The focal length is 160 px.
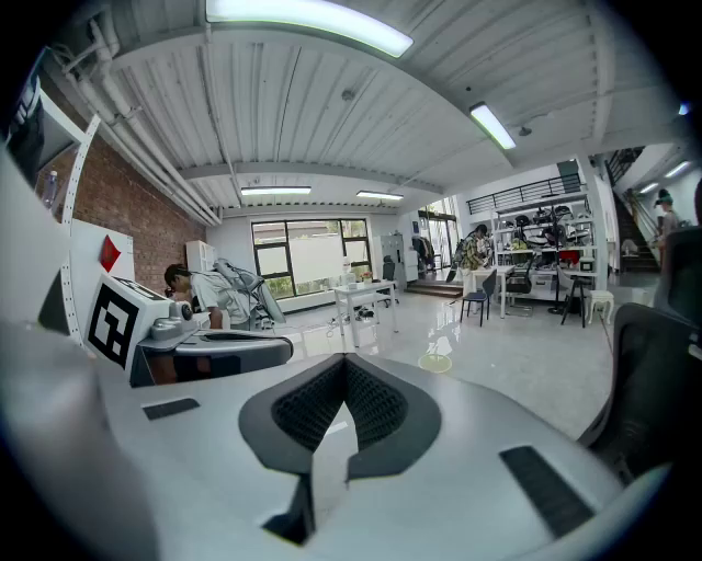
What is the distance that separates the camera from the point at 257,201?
138.82 inches

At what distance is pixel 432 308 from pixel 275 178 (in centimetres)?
405.6

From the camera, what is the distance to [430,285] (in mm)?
4670

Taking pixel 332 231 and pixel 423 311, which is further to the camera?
pixel 332 231

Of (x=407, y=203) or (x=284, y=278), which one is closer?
(x=284, y=278)

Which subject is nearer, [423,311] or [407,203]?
[423,311]

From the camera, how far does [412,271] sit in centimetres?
539.3

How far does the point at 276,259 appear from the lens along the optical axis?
439.0cm

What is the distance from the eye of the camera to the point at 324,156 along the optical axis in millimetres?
2288

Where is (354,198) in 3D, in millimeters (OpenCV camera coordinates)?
(210, -2148, 4438)

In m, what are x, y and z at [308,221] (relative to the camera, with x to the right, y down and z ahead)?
(-1.151, -1.575, 4.739)

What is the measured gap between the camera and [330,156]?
2340 mm

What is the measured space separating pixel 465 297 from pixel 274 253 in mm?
4489

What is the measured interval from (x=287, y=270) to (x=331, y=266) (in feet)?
4.307

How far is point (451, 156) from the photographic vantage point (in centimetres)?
231.0

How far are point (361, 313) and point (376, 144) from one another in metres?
3.142

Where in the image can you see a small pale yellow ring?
(437, 361)

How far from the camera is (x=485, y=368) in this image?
46.84 inches
